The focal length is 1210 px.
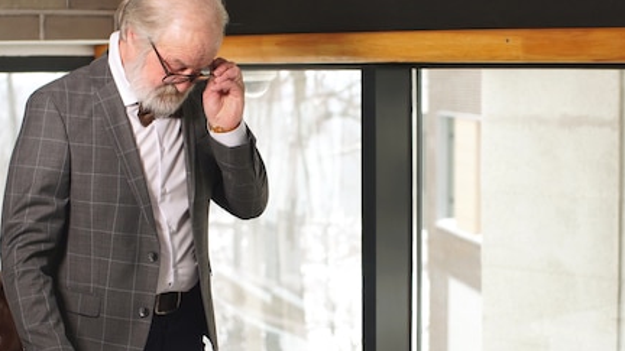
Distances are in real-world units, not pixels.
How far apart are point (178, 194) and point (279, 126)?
51.5 inches

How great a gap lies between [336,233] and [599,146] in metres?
1.03

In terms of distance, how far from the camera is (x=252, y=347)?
440 centimetres

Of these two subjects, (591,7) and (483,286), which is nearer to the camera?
(591,7)

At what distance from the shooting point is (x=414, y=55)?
3564 mm

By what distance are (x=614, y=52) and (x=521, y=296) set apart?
0.88m

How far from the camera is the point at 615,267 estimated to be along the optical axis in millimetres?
3464

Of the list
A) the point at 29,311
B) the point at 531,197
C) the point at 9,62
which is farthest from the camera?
the point at 9,62

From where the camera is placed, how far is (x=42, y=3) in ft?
13.6

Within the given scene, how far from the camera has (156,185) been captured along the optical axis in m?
2.93

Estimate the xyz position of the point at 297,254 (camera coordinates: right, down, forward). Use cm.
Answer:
(-5, 28, 425)

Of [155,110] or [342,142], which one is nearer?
[155,110]

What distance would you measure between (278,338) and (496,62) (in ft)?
4.47

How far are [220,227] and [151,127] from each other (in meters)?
1.52

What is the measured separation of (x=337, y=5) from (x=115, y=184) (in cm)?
116

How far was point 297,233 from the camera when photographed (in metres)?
4.24

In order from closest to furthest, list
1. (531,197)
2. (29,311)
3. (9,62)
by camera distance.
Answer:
(29,311) < (531,197) < (9,62)

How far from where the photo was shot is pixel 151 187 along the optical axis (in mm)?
2935

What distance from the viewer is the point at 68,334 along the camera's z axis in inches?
113

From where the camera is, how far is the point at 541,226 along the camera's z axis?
3.63 metres

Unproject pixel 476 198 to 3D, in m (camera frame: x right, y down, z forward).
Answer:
(0.51, 0.07, 3.78)

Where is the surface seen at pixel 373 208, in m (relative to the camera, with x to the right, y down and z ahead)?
(0.19, 0.10, 3.82)

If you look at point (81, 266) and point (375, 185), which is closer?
point (81, 266)
